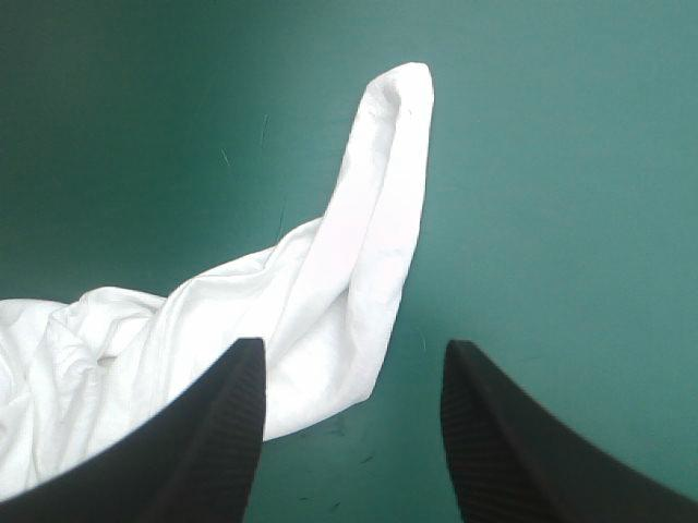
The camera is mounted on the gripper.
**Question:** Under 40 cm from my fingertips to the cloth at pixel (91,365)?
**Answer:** yes

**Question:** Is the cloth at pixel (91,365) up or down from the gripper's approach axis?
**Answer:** down

